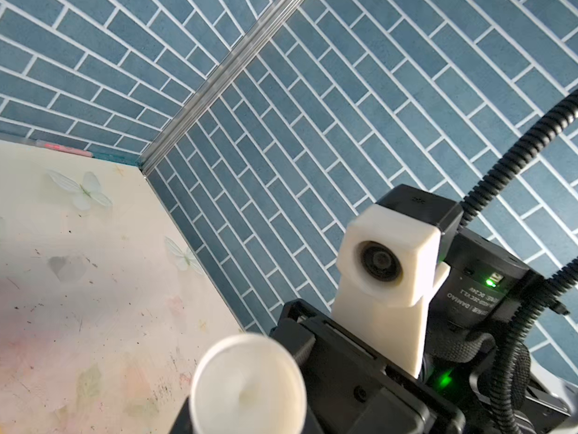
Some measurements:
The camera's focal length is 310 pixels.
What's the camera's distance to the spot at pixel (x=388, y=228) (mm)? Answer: 135 mm
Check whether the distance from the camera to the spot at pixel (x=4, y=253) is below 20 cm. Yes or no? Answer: no
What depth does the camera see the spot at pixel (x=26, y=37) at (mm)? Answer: 383 mm
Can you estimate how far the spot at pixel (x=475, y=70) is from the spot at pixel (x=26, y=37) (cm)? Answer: 73.5 cm
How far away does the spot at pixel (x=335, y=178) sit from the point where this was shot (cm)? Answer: 69.2 cm
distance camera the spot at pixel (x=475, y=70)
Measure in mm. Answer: 636 mm
